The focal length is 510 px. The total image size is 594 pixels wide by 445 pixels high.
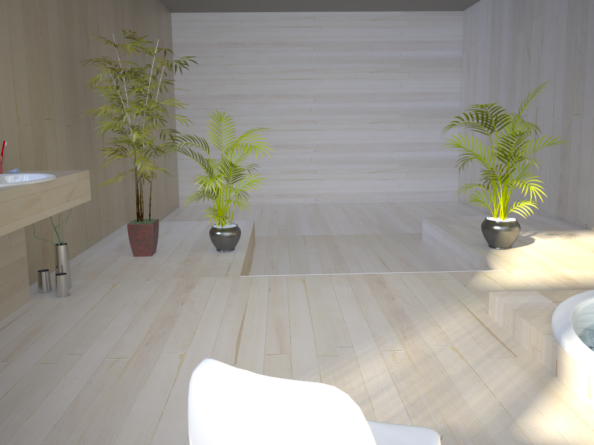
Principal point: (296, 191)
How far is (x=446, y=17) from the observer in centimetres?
807

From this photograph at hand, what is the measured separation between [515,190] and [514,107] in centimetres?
103

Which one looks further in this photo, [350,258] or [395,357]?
[350,258]

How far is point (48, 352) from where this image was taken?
92.6 inches

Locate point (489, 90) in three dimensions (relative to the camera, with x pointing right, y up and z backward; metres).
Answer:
(2.67, 1.41, -7.13)

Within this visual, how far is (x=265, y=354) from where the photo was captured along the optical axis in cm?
230

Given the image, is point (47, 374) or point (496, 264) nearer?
point (47, 374)

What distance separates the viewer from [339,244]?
18.1 feet

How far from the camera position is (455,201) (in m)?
8.41

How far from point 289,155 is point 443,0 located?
3.23 metres

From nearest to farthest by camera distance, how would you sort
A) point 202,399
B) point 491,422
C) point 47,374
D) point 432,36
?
point 202,399 < point 491,422 < point 47,374 < point 432,36

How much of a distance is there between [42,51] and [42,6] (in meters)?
0.31

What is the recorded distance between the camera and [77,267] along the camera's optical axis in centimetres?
377

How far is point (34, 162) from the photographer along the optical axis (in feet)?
11.3

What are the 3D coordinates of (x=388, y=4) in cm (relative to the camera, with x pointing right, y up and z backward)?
(135, 276, -759)

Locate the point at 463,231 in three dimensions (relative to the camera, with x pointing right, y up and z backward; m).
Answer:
(1.57, -0.37, -4.84)

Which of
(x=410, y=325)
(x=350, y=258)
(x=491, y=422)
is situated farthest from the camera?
(x=350, y=258)

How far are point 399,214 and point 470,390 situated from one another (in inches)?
213

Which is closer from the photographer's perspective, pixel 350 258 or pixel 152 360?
pixel 152 360

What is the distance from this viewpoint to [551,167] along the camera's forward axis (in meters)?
5.53

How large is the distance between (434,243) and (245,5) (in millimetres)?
4538

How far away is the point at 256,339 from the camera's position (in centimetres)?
246

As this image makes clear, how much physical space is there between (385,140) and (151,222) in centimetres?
509
